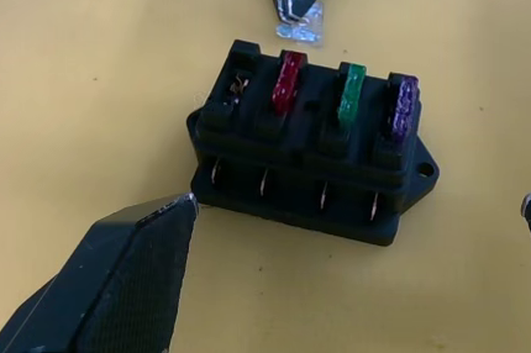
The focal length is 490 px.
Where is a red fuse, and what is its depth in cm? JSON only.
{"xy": [283, 95], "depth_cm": 12.7}
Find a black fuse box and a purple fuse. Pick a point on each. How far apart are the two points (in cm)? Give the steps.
Black fuse box: pixel (310, 146), depth ≈ 12.7 cm
Purple fuse: pixel (409, 84), depth ≈ 12.9 cm
Offset in the image plane ≈ 3.1 cm
Depth offset = 12.9 - 12.7 = 0.2 cm
Straight-line distance = sqrt(offset in the image plane^2 + depth offset^2) = sqrt(3.1^2 + 0.2^2) = 3.1 cm
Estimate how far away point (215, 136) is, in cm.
12.8
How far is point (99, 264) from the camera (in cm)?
6.6
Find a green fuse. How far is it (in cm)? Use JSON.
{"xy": [350, 103], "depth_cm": 12.5}
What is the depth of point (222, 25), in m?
0.188
